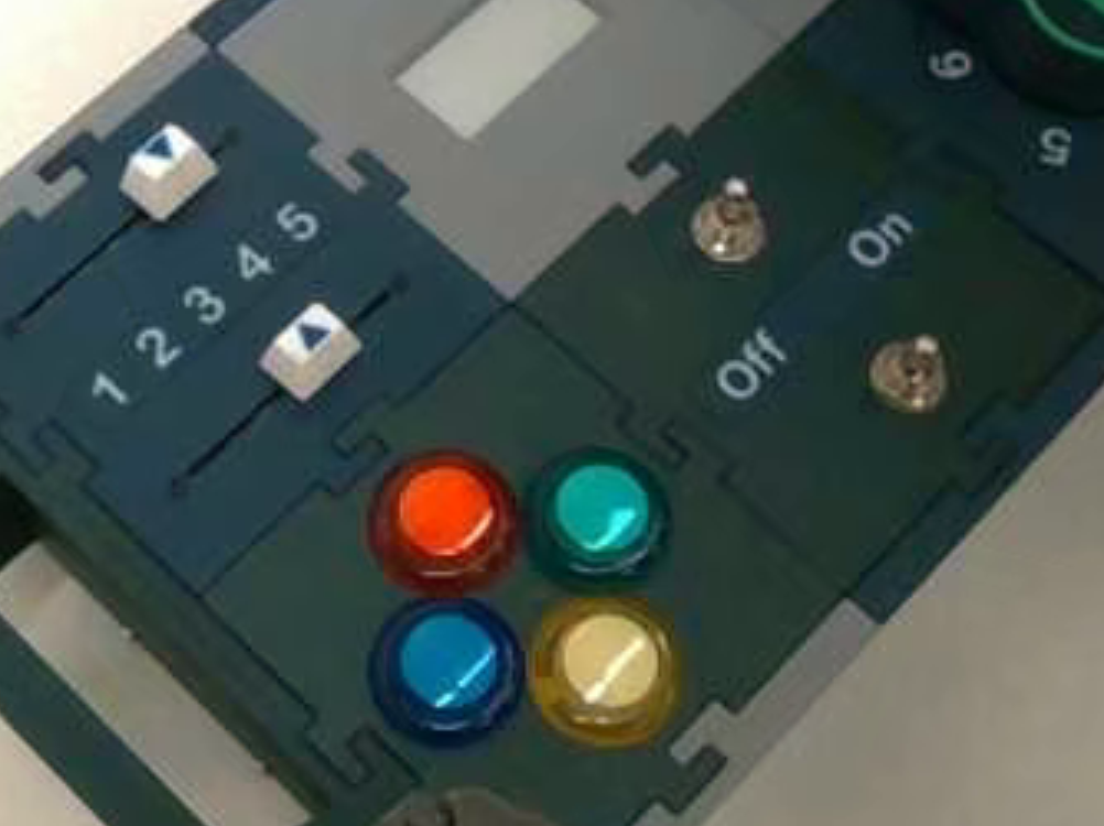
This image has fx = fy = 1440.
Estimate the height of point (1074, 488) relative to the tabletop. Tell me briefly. It's 0.0 cm up.
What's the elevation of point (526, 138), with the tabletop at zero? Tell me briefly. Its height is 8.6 cm.
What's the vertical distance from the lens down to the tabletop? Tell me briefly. It's 38.4 cm up.
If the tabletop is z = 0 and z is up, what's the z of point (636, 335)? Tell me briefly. It's 8.7 cm up.
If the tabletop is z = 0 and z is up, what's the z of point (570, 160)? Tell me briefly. It's 8.6 cm up.
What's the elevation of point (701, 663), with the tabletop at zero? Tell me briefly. Its height is 8.7 cm.
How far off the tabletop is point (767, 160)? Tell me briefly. It's 8.6 cm up.
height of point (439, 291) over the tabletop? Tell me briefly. It's 8.7 cm up.
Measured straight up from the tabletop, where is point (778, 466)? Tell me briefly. It's 8.7 cm up.
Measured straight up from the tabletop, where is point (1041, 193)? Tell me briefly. Its height is 8.7 cm.
